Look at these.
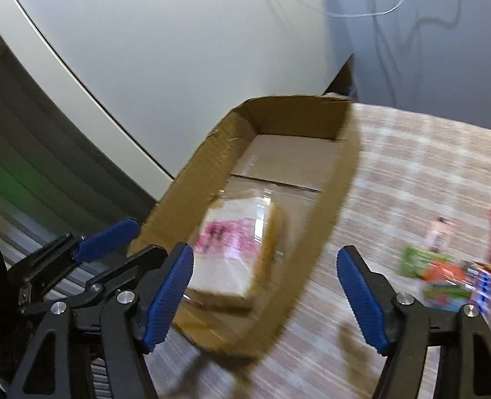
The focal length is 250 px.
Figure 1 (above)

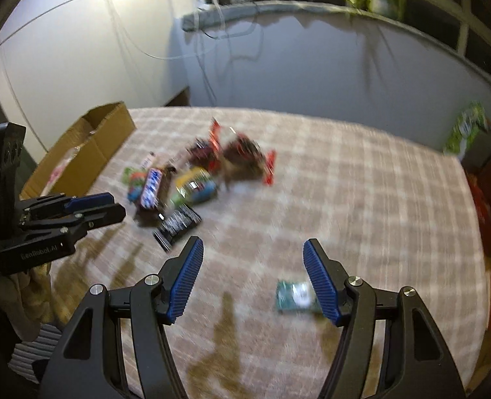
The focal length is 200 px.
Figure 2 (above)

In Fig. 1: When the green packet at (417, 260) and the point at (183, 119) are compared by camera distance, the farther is the point at (183, 119).
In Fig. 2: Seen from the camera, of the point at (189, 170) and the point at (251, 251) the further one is the point at (189, 170).
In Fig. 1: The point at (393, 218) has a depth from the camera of 19.3 cm.
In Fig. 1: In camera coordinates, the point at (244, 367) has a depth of 17.9 cm.
